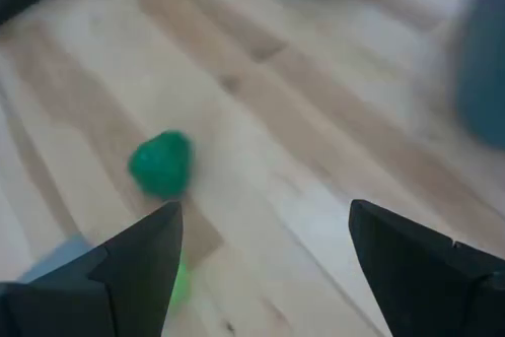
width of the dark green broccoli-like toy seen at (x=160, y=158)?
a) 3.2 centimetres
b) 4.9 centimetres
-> b
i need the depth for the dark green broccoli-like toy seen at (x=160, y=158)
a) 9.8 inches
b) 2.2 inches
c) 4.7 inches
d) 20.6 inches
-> a
